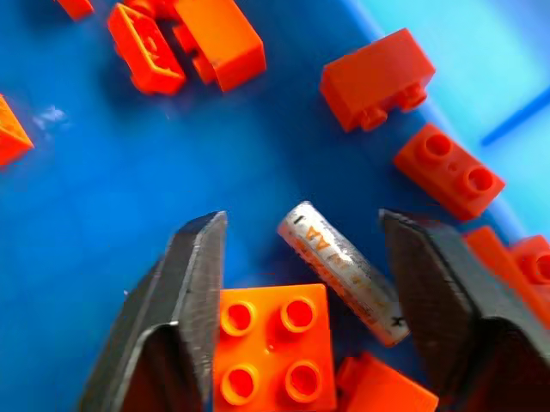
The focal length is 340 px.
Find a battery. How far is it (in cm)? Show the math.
Position in the image: (343, 269)
Edges: (289, 211), (407, 335)
Span in the image = sqrt((407 - 289)^2 + (335 - 211)^2) = 171 px
Physical span: about 4.9 cm
Distance from the camera = focal length * physical span / span in the image = 340 * 4.9 / 171 = 9.7 cm
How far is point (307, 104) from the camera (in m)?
0.13
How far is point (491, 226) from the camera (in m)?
0.12
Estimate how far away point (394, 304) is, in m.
0.10
